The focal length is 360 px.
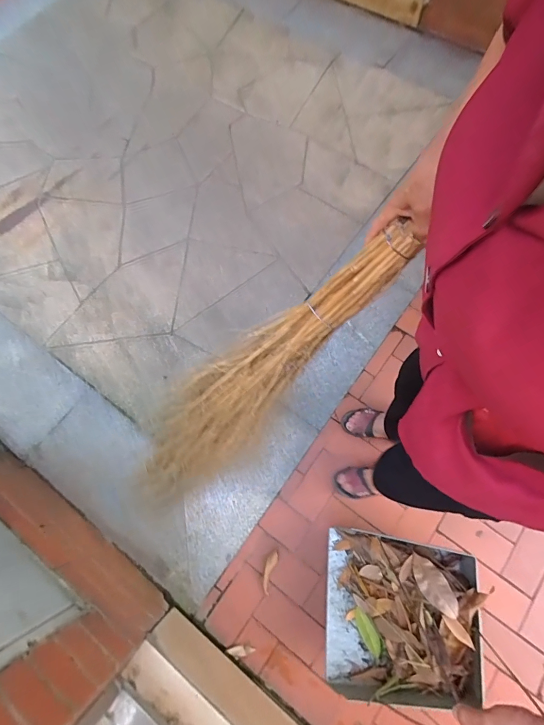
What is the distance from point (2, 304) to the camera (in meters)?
1.296

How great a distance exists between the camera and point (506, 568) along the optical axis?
0.989 m

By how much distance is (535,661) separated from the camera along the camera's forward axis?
3.073ft

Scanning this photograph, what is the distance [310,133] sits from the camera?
58.38 inches

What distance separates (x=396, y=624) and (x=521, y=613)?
42.3 cm

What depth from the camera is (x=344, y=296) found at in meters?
0.559

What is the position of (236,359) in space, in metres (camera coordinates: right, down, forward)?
(-0.073, -0.006, 0.734)

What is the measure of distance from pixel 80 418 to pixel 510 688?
1.399 metres

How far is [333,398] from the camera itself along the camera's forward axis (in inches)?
45.70

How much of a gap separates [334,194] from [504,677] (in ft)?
5.218

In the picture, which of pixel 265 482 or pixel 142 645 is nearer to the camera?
pixel 142 645

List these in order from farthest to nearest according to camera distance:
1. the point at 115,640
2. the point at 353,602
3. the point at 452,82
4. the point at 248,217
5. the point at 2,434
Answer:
the point at 452,82, the point at 248,217, the point at 2,434, the point at 353,602, the point at 115,640

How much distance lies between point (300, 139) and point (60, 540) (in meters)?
1.627

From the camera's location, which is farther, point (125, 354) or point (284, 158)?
point (284, 158)

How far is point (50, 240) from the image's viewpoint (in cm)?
134.6

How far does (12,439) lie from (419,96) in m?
2.085

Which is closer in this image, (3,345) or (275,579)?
(275,579)

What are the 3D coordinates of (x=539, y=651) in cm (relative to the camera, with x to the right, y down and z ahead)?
(70.4, 76.0, 94.0)

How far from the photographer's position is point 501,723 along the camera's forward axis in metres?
0.348

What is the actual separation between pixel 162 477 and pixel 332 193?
1.204 metres

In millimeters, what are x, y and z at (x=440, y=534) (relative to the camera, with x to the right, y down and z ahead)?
(478, 488, 1018)

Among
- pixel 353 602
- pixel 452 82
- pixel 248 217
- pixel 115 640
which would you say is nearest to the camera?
pixel 115 640

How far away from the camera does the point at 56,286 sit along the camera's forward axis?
1.288m
